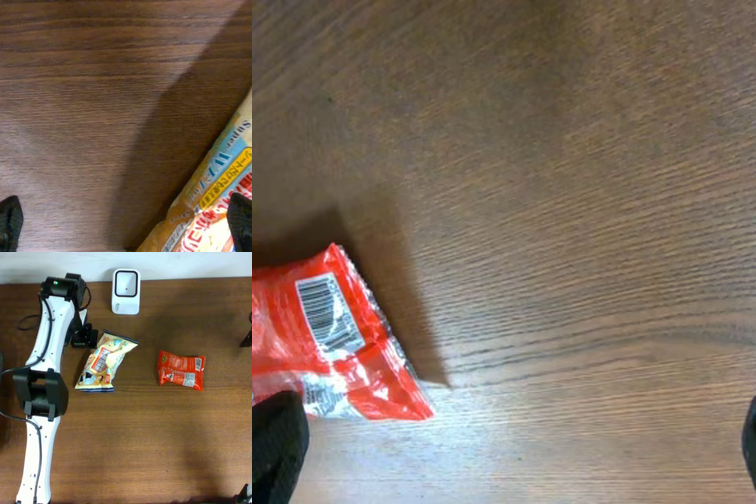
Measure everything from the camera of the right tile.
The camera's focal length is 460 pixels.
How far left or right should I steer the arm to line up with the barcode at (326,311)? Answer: Left: 0.097 m.
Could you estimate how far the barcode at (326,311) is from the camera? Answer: Approximately 0.223 m.
